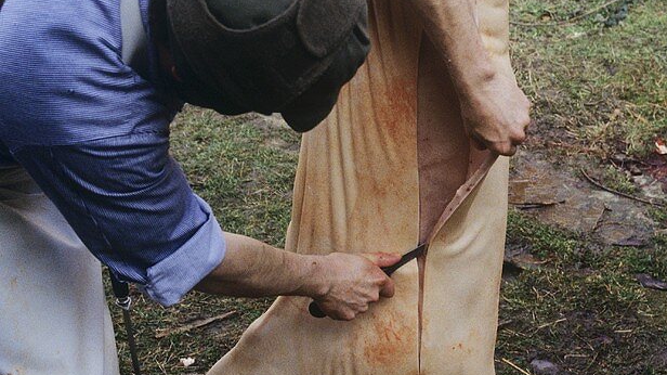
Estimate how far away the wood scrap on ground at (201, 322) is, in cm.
394.3
